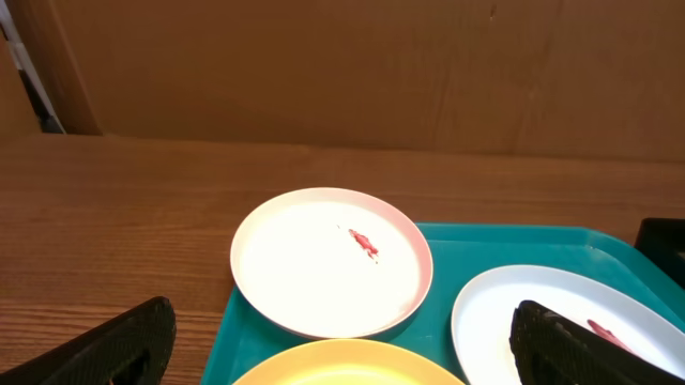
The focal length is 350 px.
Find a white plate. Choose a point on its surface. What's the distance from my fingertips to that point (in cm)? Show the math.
Where the fingertips would meet: pixel (340, 316), depth ≈ 9.5 cm
White plate: pixel (313, 281), depth ≈ 31.8 cm
Ahead = object depth - fingertip depth = 31.8 - 9.5 = 22.3 cm
Right of the fingertips ≈ -2.7 cm
Down from the fingertips ≈ 4.7 cm
Distance = sqrt(ahead^2 + right^2 + down^2) = sqrt(22.3^2 + (-2.7)^2 + 4.7^2) = 22.9 cm
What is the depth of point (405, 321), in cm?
28.8
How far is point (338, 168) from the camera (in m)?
0.54
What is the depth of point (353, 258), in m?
0.34
